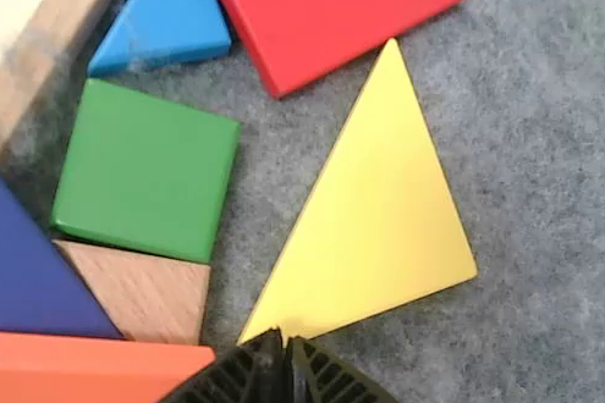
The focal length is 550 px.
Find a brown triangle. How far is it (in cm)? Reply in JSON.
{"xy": [155, 298], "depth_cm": 12.5}
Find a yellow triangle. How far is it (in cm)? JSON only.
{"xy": [372, 219], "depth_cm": 14.2}
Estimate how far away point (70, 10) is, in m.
0.130
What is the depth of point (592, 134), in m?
0.170
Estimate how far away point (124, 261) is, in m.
0.123
